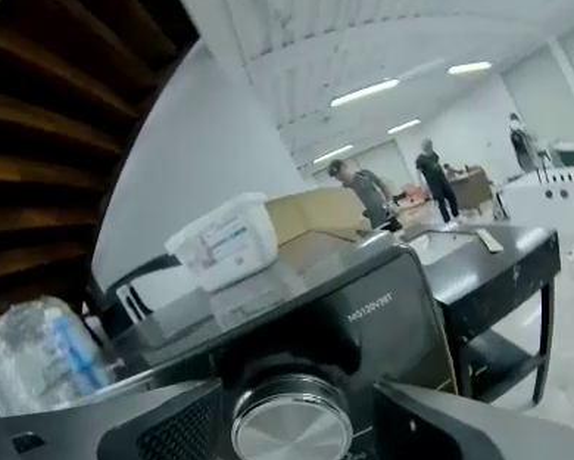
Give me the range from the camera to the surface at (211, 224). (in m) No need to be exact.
Depth: 0.29 metres.
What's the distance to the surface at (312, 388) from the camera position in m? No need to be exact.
Maybe 0.09 metres.
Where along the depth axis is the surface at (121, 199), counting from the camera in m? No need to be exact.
Approximately 1.47 metres.
